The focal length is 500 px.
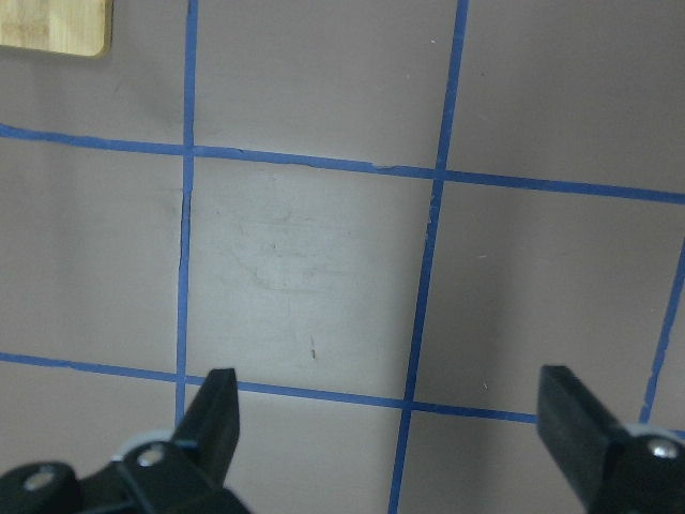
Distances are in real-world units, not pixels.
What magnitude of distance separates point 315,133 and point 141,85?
0.549 feet

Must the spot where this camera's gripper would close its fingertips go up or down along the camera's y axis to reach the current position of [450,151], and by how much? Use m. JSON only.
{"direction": "up", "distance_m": 0.134}

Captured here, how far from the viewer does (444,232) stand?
478 mm

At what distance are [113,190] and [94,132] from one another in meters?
0.06

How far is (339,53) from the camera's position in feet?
1.47

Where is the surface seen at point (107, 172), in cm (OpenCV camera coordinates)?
(-23.5, -8.0, 48.3)

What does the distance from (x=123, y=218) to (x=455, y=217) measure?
0.32 metres

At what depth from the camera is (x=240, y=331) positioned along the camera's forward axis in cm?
51.0

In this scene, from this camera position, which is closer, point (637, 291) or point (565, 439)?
point (565, 439)

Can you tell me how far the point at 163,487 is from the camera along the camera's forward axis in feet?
0.29

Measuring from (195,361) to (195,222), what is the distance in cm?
14.6

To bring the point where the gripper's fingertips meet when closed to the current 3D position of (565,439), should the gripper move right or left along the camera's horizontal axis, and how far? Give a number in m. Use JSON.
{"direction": "right", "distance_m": 0.042}

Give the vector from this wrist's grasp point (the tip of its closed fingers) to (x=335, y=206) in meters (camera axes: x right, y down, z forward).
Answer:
(-0.026, -0.086, 0.319)

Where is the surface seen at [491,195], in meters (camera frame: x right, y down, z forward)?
(0.131, -0.056, 0.468)

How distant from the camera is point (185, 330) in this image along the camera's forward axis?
0.51 meters

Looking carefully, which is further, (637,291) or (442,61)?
(637,291)

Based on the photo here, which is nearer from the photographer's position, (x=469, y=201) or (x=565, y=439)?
(x=565, y=439)

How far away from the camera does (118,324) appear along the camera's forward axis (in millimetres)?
516

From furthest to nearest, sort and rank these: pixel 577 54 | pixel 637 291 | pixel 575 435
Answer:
pixel 637 291, pixel 577 54, pixel 575 435

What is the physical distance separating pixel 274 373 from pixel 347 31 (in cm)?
33.8

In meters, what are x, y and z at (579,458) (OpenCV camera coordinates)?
(0.054, 0.048, 0.117)

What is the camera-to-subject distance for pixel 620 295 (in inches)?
18.92

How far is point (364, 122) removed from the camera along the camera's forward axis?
0.46 meters

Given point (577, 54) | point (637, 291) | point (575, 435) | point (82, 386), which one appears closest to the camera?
point (575, 435)

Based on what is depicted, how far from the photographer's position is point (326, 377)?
0.52 m

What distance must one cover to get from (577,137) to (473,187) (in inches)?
4.00

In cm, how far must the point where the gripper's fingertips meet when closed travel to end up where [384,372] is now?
36.2
